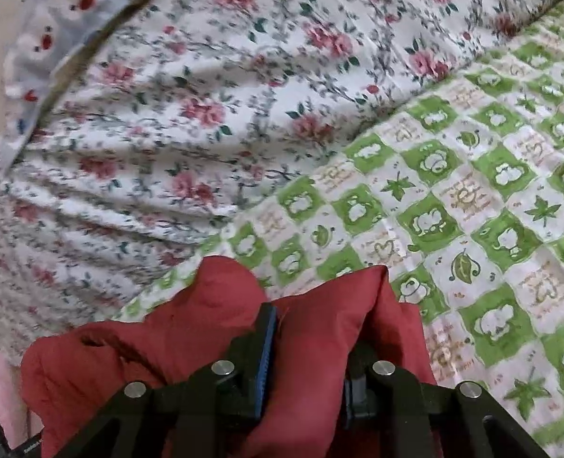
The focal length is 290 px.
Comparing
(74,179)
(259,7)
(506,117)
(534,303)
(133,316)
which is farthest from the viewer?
(133,316)

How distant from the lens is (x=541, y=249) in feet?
0.417

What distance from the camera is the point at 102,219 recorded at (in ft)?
0.956

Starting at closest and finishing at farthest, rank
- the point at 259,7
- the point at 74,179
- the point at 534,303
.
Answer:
the point at 534,303
the point at 259,7
the point at 74,179

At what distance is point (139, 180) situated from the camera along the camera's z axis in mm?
282

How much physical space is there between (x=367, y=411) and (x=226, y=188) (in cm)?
26.9

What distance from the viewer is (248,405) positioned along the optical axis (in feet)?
0.224

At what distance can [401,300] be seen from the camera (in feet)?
0.599

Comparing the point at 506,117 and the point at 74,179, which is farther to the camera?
the point at 74,179

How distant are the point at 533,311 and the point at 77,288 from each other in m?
0.488

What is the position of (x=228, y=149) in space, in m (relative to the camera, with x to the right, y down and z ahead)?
(-0.052, -0.077, 0.272)

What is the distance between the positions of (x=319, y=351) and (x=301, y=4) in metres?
0.291

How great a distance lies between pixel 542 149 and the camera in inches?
5.93

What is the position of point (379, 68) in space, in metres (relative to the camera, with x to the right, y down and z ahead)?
(0.093, -0.159, 0.245)

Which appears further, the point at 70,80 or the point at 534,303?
the point at 70,80

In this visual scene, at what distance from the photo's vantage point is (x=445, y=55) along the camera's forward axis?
227 mm

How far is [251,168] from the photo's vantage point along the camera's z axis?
29.3cm

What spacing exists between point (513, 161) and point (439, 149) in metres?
0.065

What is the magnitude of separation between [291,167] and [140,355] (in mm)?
223

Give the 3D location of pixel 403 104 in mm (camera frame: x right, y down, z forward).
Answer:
(118, -124, 250)

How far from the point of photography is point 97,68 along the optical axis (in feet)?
0.768

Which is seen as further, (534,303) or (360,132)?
(360,132)

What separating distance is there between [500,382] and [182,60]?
0.351 meters
